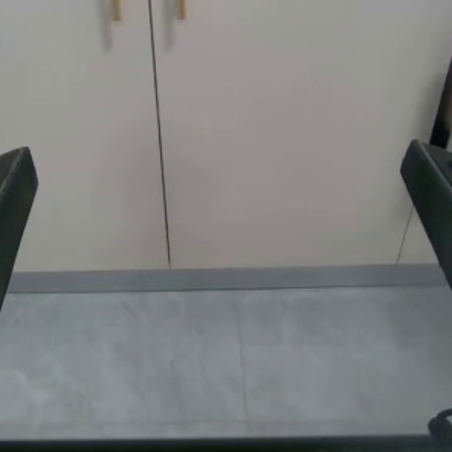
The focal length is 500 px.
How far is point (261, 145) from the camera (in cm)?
74.7
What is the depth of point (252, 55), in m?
0.663
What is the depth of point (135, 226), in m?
0.844
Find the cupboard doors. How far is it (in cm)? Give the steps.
Pixel: (310, 55)
Opposite edges: (158, 84), (440, 84)
Span in the image = 440 − 158 = 282 px
Actual span ≈ 39.7 cm
Distance = focal length × actual span / span in the image = 500 × 39.7 / 282 = 70.4 cm
